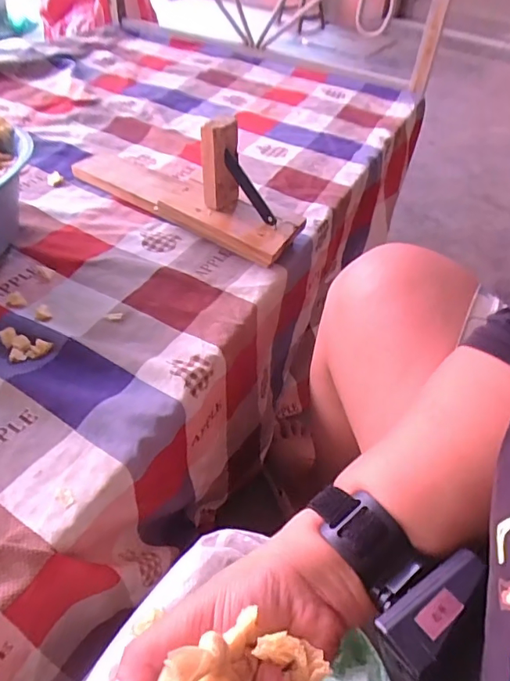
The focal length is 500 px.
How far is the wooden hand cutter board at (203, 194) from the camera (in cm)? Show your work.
Edges: (82, 160), (282, 253)
Actual span ~ 26.5 cm
Span in pixels = sqrt((282 - 82)**2 + (253 - 160)**2) = 221 px
Depth = focal length * actual span / span in pixels = 500 * 26.5 / 221 = 60.0 cm
